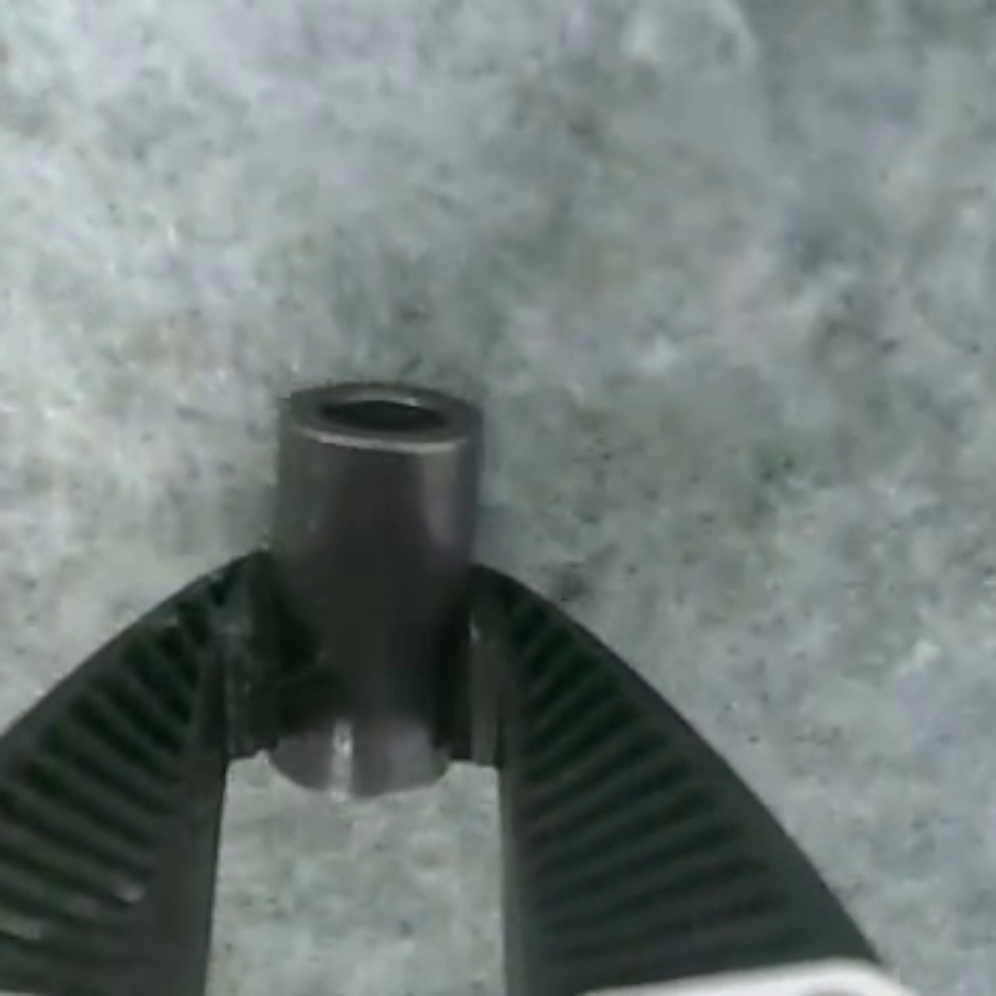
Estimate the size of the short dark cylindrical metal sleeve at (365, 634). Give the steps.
True span ≈ 3.8 cm
Edges: (353, 795), (385, 384)
Span in pixels = sqrt((385 - 353)^2 + (795 - 384)^2) = 412 px
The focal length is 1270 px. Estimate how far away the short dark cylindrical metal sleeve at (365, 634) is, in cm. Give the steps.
Depth = focal length * true span / span in pixels = 1270 * 3.8 / 412 = 11.7 cm
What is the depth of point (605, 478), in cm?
12.6
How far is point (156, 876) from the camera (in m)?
0.088
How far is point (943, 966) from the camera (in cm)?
14.1
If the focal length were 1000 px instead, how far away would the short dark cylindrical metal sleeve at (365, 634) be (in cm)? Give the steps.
Depth = focal length * true span / span in pixels = 1000 * 3.8 / 412 = 9.2 cm
